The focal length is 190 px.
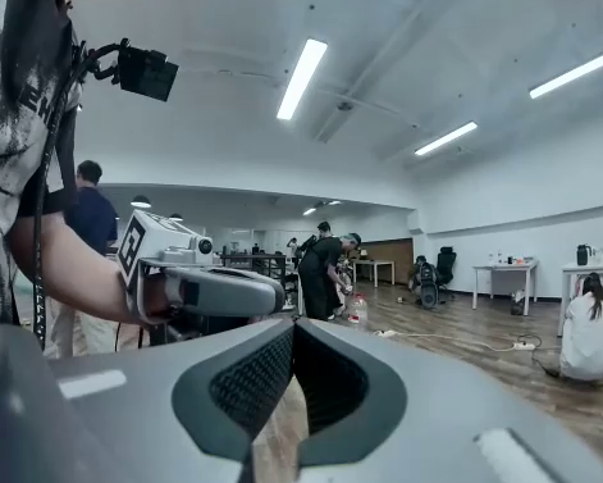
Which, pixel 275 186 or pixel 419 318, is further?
pixel 275 186

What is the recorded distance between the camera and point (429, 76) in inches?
77.34

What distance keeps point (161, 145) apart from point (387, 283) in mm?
6841

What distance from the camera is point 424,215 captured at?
15.196ft

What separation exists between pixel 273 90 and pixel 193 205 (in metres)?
3.82

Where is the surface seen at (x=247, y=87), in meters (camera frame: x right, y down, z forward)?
(-0.928, -2.648, 2.701)

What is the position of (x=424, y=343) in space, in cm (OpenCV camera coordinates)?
(141.7, 120.6, 192.0)

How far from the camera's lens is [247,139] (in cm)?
331.6

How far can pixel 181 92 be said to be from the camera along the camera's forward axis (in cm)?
259.7

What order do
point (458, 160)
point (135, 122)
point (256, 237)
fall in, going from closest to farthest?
point (135, 122), point (458, 160), point (256, 237)

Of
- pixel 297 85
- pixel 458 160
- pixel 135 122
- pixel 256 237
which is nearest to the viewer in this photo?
pixel 297 85

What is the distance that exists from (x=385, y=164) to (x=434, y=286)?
9.913ft

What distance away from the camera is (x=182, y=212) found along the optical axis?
5016 mm

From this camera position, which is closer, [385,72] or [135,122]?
[385,72]

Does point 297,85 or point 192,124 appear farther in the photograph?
point 192,124

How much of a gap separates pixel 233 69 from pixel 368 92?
2166mm

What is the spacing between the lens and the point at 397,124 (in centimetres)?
320.6

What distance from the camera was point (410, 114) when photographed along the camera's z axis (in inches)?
113.70

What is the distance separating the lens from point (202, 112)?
3.04 meters

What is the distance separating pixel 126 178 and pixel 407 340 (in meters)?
5.08

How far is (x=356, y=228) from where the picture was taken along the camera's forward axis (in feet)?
20.45

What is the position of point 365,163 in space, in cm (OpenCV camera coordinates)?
(149.4, -179.2, 415.5)

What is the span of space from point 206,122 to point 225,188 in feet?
4.67
